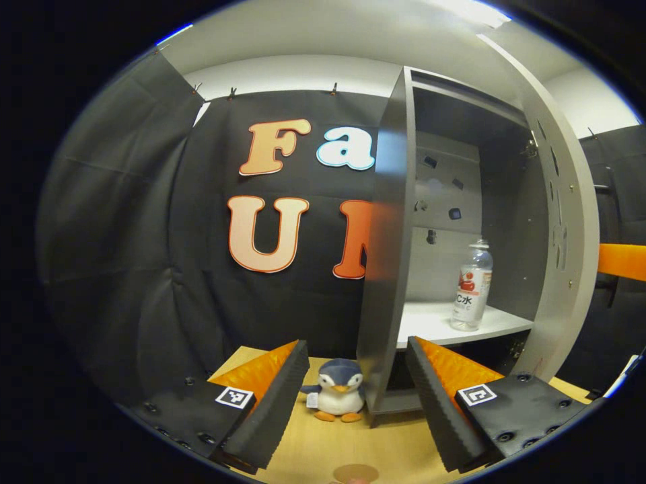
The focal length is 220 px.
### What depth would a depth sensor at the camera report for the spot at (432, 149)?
Depth: 57.8 cm.

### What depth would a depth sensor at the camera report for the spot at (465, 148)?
Depth: 56.7 cm.

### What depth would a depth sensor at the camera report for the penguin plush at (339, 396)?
Depth: 36.8 cm.

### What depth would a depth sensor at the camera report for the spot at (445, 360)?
Depth: 9.3 cm.

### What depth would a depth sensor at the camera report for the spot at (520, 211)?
Depth: 37.2 cm.

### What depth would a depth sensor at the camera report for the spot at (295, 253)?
Depth: 75.3 cm.

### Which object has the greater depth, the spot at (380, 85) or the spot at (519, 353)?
Looks like the spot at (380, 85).

